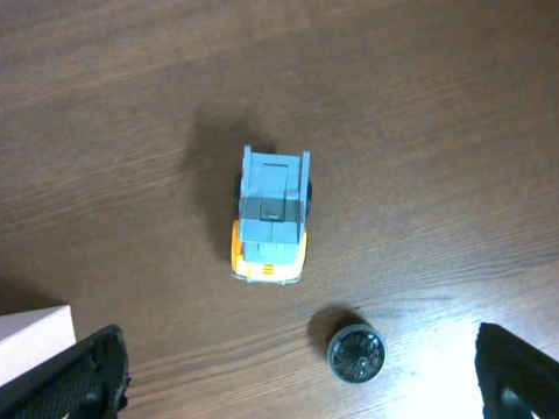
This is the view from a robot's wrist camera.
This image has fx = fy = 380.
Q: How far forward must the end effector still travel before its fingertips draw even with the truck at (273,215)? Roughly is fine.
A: About 16cm
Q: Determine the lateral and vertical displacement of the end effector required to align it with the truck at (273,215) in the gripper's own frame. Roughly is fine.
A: Left 1cm, then down 4cm
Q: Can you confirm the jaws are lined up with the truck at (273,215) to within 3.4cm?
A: No
